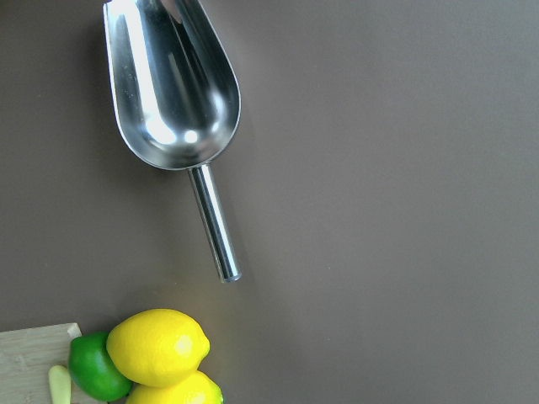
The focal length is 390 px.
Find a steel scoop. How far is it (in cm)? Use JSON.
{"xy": [173, 79], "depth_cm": 30.9}
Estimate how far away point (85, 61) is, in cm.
32.6
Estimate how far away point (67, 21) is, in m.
0.32
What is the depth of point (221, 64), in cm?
29.1
